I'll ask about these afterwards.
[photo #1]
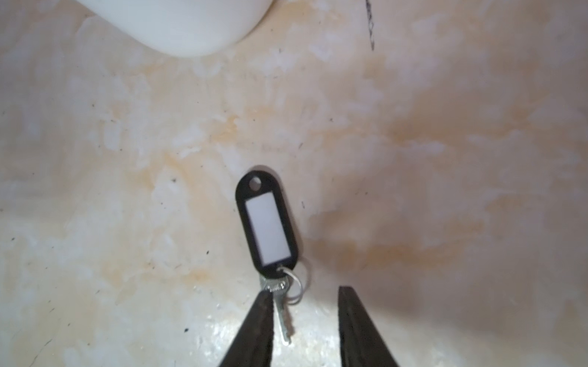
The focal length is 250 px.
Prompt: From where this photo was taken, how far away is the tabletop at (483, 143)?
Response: 9.7 cm

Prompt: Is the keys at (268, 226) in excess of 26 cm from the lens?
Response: no

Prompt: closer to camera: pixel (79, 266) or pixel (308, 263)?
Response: pixel (308, 263)

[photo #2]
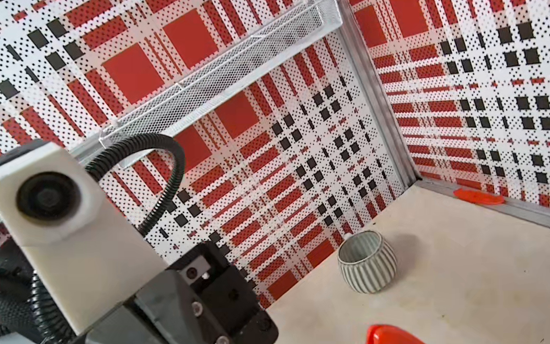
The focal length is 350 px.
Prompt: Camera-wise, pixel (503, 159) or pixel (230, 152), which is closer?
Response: pixel (503, 159)

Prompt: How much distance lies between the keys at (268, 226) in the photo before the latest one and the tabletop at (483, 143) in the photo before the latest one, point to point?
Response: 9.8 cm

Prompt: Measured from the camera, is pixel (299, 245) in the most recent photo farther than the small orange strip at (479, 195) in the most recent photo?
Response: yes

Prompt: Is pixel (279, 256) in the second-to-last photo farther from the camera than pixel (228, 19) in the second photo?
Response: no

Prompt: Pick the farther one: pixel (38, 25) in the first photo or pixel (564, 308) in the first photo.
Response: pixel (38, 25) in the first photo

